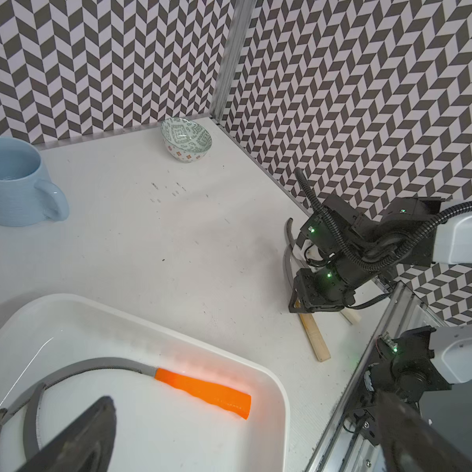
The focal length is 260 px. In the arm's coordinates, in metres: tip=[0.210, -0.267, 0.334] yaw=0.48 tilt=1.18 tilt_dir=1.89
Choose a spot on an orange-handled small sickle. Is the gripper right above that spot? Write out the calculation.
Orange-handled small sickle: pixel (215, 394)
Where the gripper would land: (144, 456)
Offset right in the picture ≈ 0.086 m
Offset up in the picture ≈ 0.069 m
Picture right, in the arm's axes = (cos(yaw), sin(yaw)) = (cos(0.48), sin(0.48)) = (0.887, 0.462)
Picture up, in the arm's axes = (-sin(yaw), cos(yaw)) = (-0.462, 0.887)
Move = offset right × picture right + offset up × picture up = 0.086 × (0.887, 0.462) + 0.069 × (-0.462, 0.887) = (0.044, 0.101) m
Goal = tip + move = (0.210, -0.267) + (0.044, 0.101) = (0.254, -0.166) m
Length of the move = √(0.044² + 0.101²) = 0.110 m
Lined up (within 0.02 m)? 0.110 ≥ 0.02, so no
